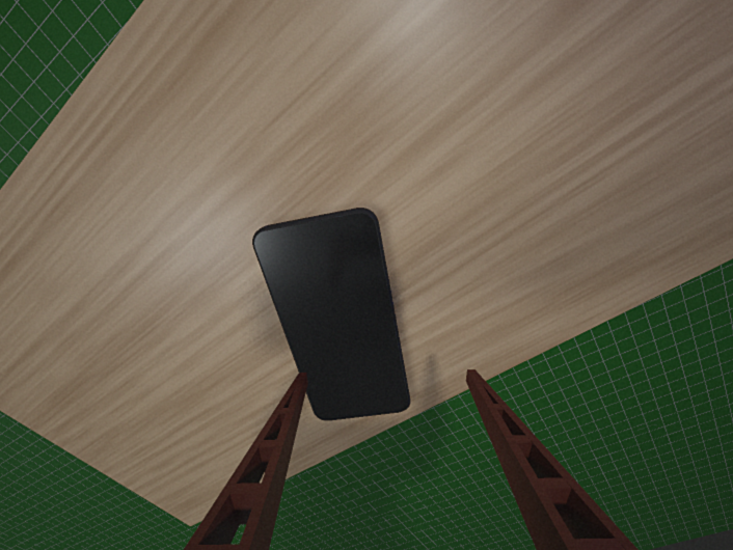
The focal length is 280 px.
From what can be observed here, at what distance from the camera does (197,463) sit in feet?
0.823

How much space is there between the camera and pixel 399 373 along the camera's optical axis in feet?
0.638

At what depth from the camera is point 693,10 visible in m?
0.123

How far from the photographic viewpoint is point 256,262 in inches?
6.86

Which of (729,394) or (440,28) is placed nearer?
(440,28)

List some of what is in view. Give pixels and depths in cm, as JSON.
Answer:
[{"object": "phone", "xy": [336, 311], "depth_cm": 17.7}]

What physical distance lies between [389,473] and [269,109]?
0.950ft

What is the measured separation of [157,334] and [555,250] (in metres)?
0.265

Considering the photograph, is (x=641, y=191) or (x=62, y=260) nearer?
(x=641, y=191)

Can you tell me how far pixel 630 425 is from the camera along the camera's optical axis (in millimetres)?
220

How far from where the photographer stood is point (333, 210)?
16.1 cm

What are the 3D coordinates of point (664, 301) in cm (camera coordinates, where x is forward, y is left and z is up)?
(17.8, -18.8, -1.7)

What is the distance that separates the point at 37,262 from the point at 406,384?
25.1cm

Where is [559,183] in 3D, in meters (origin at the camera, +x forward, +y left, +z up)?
(0.152, -0.103, 0.049)

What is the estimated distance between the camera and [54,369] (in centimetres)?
21.3

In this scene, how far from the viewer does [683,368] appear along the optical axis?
0.650 feet

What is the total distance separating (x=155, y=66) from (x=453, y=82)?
0.469 ft

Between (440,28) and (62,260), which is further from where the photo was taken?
(62,260)
